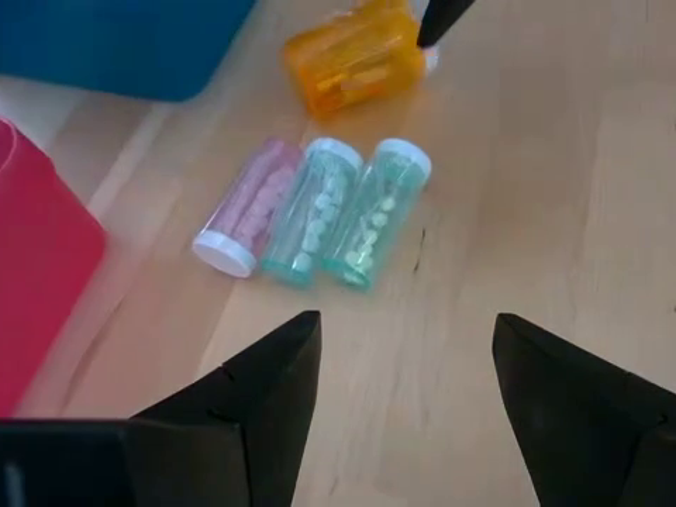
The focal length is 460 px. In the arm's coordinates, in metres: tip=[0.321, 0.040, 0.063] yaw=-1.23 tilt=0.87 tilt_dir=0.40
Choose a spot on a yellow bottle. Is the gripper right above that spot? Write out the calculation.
Yellow bottle: pixel (355, 61)
Spot straight below the gripper: (410, 405)
Error right in the image: about -0.018 m
Error up in the image: about 0.147 m
Image right, in the arm's axes = (cos(yaw), sin(yaw)) = (cos(-1.23), sin(-1.23)) = (0.334, -0.942)
Image up, in the arm's axes = (-sin(yaw), cos(yaw)) = (0.942, 0.334)
Move = error right * image right + error up * image up = -0.018 * (0.334, -0.942) + 0.147 * (0.942, 0.334) = (0.132, 0.066) m
New position = tip + move = (0.321, 0.040) + (0.132, 0.066) = (0.453, 0.106) m
Distance to move = sqrt(0.132^2 + 0.066^2) = 0.148 m
Lined up (within 0.02 m)? 0.148 >= 0.02, so no
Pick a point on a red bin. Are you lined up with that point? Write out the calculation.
Red bin: pixel (7, 237)
Spot straight below the gripper: (410, 405)
Error right in the image: about -0.141 m
Error up in the image: about 0.050 m
Image right, in the arm's axes = (cos(yaw), sin(yaw)) = (cos(-1.23), sin(-1.23)) = (0.334, -0.942)
Image up, in the arm's axes = (-sin(yaw), cos(yaw)) = (0.942, 0.334)
Move = error right * image right + error up * image up = -0.141 * (0.334, -0.942) + 0.050 * (0.942, 0.334) = (0.000, 0.150) m
New position = tip + move = (0.321, 0.040) + (0.000, 0.150) = (0.321, 0.190) m
Distance to move = sqrt(0.000^2 + 0.150^2) = 0.150 m
Lined up (within 0.02 m)? 0.150 >= 0.02, so no
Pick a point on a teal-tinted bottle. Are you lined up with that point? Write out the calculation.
Teal-tinted bottle: pixel (399, 168)
Spot straight below the gripper: (410, 405)
Error right in the image: about 0.000 m
Error up in the image: about 0.093 m
Image right, in the arm's axes = (cos(yaw), sin(yaw)) = (cos(-1.23), sin(-1.23)) = (0.334, -0.942)
Image up, in the arm's axes = (-sin(yaw), cos(yaw)) = (0.942, 0.334)
Move = error right * image right + error up * image up = 0.000 * (0.334, -0.942) + 0.093 * (0.942, 0.334) = (0.088, 0.031) m
New position = tip + move = (0.321, 0.040) + (0.088, 0.031) = (0.409, 0.071) m
Distance to move = sqrt(0.088^2 + 0.031^2) = 0.093 m
Lined up (within 0.02 m)? 0.093 >= 0.02, so no
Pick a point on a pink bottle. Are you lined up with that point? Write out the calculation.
Pink bottle: pixel (230, 241)
Spot straight below the gripper: (410, 405)
Error right in the image: about -0.070 m
Error up in the image: about 0.061 m
Image right, in the arm's axes = (cos(yaw), sin(yaw)) = (cos(-1.23), sin(-1.23)) = (0.334, -0.942)
Image up, in the arm's axes = (-sin(yaw), cos(yaw)) = (0.942, 0.334)
Move = error right * image right + error up * image up = -0.070 * (0.334, -0.942) + 0.061 * (0.942, 0.334) = (0.034, 0.086) m
New position = tip + move = (0.321, 0.040) + (0.034, 0.086) = (0.355, 0.126) m
Distance to move = sqrt(0.034^2 + 0.086^2) = 0.092 m
Lined up (within 0.02 m)? 0.092 >= 0.02, so no
